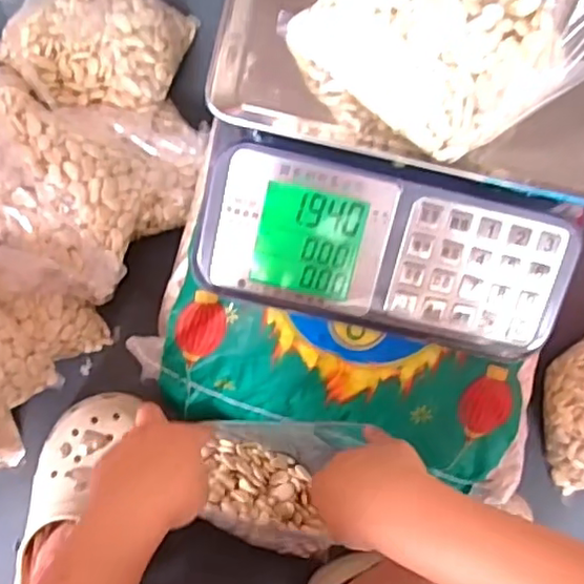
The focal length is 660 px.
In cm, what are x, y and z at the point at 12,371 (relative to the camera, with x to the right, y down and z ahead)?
(-26.2, 7.6, 61.0)

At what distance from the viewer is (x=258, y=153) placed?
1.806 ft

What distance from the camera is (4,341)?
2.016ft

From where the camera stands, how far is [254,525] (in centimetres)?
64.5

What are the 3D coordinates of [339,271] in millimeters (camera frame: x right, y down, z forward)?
(41, -15, 570)

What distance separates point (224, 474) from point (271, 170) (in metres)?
0.306

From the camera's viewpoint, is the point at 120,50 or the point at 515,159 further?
the point at 120,50

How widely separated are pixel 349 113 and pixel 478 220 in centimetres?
13.6

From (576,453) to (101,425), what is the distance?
50.0cm

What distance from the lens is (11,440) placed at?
57.9 cm

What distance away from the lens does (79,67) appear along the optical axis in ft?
2.332

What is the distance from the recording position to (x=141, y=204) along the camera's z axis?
2.295 feet

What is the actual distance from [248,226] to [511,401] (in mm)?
304

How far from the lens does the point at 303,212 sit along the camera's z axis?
56.2 cm

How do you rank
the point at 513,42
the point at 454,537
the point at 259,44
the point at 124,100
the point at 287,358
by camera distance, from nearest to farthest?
the point at 454,537, the point at 513,42, the point at 259,44, the point at 287,358, the point at 124,100

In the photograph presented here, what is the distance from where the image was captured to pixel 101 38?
2.349 ft

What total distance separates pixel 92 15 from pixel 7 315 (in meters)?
0.321

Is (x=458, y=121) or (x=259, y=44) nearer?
(x=458, y=121)

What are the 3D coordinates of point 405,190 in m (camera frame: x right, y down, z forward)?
(0.093, -0.080, 0.554)

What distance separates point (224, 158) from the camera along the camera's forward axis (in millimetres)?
556

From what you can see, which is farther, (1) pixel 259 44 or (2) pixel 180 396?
(2) pixel 180 396

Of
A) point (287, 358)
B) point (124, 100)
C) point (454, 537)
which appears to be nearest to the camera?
point (454, 537)

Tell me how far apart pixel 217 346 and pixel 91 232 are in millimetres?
164
